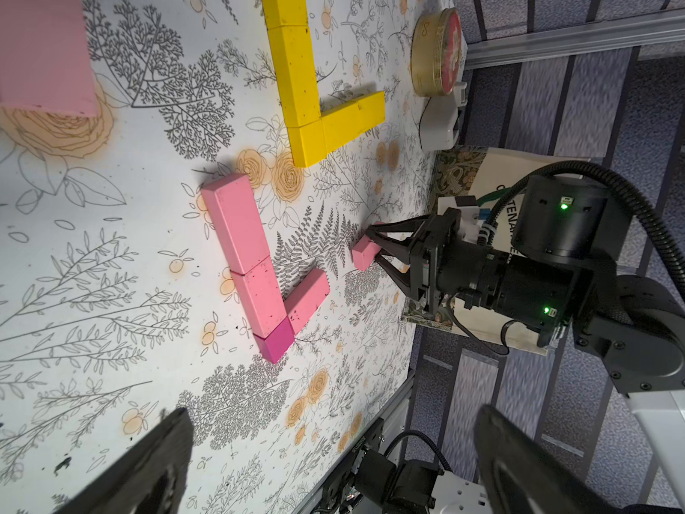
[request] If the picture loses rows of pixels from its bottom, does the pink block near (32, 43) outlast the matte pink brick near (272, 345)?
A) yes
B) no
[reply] A
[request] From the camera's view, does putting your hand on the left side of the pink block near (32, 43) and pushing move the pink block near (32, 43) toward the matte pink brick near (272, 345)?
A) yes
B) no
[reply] A
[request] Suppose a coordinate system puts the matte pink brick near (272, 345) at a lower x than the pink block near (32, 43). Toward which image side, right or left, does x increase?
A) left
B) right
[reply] A
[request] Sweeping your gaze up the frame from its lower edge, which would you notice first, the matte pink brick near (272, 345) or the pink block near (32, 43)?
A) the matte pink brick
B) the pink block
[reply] A
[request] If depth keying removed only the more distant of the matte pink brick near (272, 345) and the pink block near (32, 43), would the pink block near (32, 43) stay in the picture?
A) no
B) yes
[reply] B
